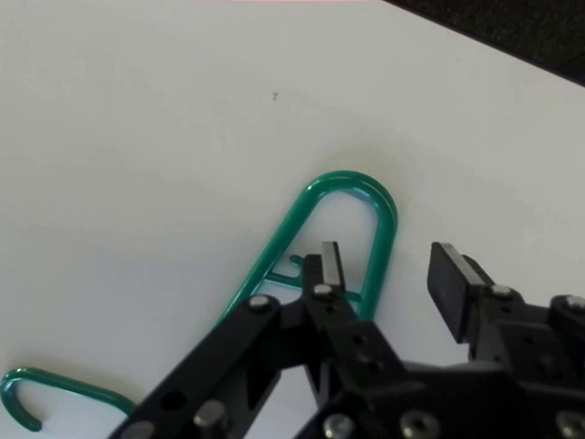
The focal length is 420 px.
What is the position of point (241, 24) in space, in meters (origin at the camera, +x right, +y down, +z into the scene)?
(-0.021, -0.082, 0.176)

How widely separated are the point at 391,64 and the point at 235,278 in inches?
5.21

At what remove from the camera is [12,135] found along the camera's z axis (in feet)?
0.73

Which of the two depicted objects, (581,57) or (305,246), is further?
(581,57)

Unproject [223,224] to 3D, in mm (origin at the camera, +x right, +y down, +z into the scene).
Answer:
(-35, 3, 215)

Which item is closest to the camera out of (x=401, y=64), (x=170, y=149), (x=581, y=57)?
(x=401, y=64)

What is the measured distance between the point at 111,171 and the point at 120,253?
4.9 cm

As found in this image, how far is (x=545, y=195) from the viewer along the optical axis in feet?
0.57

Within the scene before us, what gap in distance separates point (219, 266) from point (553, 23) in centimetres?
127.9

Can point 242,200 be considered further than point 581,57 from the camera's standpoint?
No

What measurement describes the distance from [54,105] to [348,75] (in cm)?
14.7

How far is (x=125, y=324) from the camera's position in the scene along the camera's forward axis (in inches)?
10.16

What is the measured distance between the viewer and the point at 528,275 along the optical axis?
0.620 ft

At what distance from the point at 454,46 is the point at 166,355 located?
0.23 meters

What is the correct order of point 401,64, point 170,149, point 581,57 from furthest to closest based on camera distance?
point 581,57 → point 170,149 → point 401,64

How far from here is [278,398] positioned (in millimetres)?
254

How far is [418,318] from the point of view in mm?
211

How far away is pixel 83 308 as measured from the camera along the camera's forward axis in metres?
0.26

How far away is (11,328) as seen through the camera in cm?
28.3

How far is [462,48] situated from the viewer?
160mm

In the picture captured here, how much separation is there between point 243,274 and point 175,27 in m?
0.12

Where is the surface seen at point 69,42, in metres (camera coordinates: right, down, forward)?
(-0.103, -0.082, 0.197)
